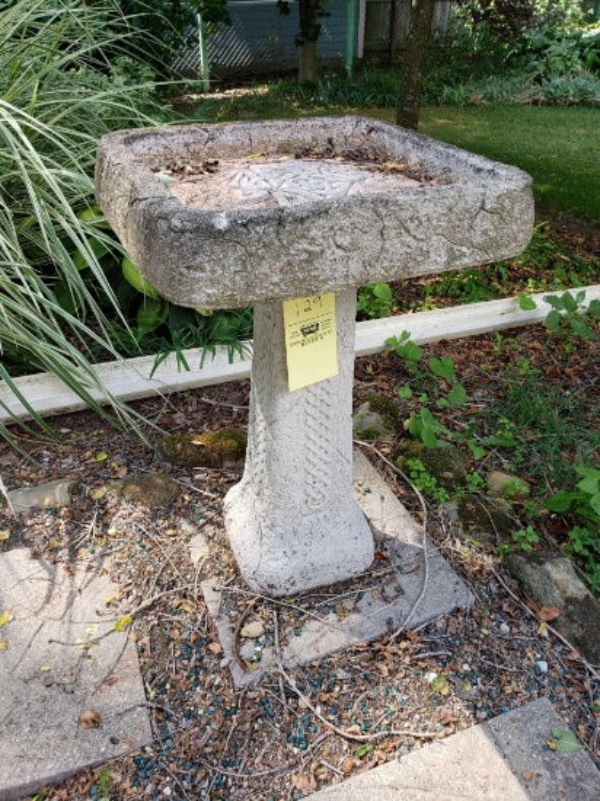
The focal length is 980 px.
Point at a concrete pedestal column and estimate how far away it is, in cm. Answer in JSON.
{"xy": [297, 471], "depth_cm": 149.4}
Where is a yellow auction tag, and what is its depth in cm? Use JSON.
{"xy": [310, 340], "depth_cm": 134.5}
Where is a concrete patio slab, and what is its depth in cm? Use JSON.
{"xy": [370, 600], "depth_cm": 157.1}
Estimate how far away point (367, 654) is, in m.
1.49
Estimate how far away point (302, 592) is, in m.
1.58
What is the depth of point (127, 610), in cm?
155.6
